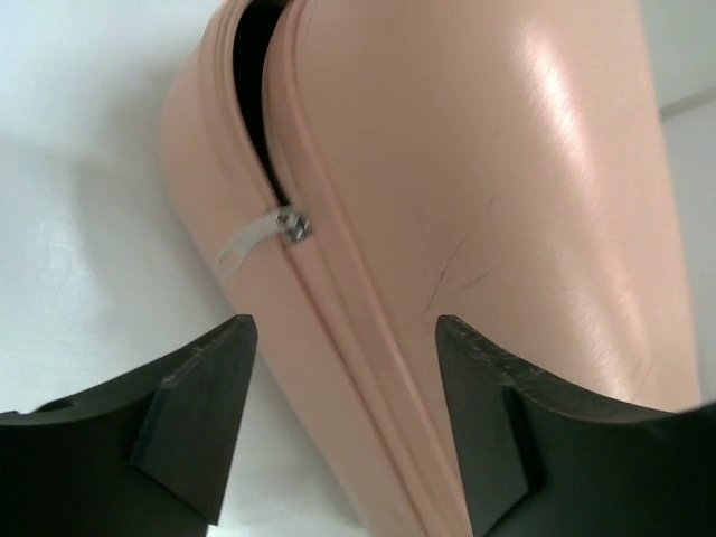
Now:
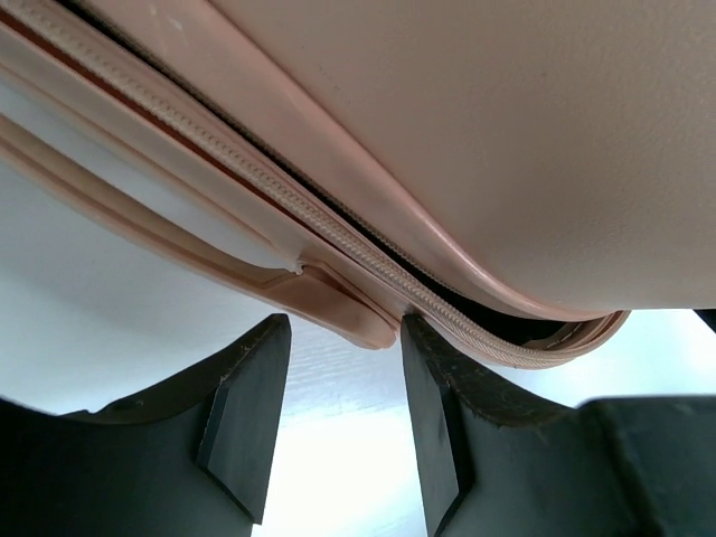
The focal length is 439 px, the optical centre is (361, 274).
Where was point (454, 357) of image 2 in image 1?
on the gripper
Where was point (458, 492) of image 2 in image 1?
on the gripper
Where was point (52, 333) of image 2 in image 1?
hidden
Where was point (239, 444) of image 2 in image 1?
on the gripper
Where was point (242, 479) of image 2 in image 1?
on the gripper
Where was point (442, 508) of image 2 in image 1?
on the gripper
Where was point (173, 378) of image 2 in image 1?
on the gripper
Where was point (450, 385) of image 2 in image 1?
on the gripper
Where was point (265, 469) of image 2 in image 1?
on the gripper
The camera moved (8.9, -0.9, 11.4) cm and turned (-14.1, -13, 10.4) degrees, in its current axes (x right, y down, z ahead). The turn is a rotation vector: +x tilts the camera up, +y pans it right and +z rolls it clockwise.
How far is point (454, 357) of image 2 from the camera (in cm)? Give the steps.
Same point in image 1: it moves with the camera, so can't triangulate
Depth ~ 10.2 cm
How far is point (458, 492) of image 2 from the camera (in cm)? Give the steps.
Same point in image 1: it moves with the camera, so can't triangulate
Depth ~ 6.7 cm
